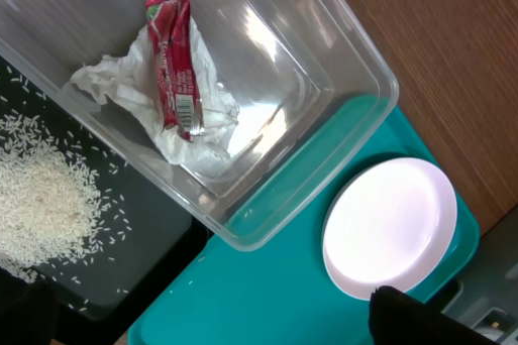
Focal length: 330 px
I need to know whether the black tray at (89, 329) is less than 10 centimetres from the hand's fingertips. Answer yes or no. No.
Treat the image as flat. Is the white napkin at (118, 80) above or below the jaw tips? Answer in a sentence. In the image, the white napkin at (118, 80) is above the jaw tips.
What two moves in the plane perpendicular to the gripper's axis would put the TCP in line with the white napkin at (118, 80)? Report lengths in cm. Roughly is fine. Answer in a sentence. It's 8 centimetres left and 3 centimetres up.
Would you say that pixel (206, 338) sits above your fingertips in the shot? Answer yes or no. No.
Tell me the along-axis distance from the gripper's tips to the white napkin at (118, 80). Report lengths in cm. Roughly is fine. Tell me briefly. 20 centimetres more.
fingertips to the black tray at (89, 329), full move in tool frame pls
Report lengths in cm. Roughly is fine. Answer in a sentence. Move the gripper 14 centimetres left, 23 centimetres down and 18 centimetres forward.
